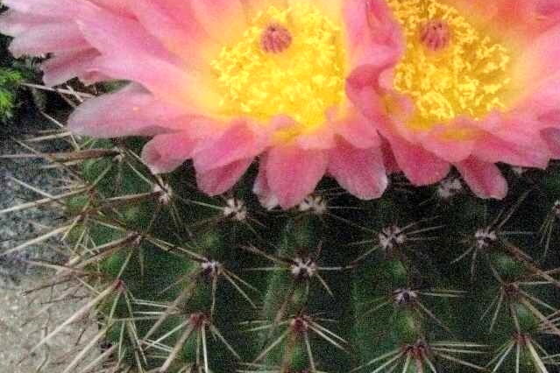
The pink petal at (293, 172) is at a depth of 23.5 centimetres.
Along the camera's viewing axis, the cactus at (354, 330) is 27.6 centimetres out.
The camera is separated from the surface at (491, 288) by 27.6 centimetres.
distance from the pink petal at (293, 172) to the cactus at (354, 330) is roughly 5.0 centimetres
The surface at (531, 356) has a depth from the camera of 28.0 centimetres.
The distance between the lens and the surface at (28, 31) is 25.5 centimetres.
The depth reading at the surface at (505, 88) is 25.9 centimetres.
